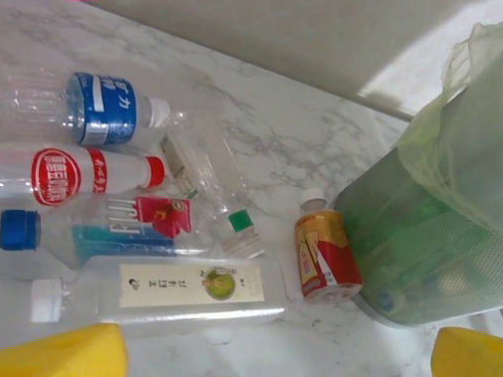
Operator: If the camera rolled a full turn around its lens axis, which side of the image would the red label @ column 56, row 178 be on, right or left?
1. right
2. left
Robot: 2
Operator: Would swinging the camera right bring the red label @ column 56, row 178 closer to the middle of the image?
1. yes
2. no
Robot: 2
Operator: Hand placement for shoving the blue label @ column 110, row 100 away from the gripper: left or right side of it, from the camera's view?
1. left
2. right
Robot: 2
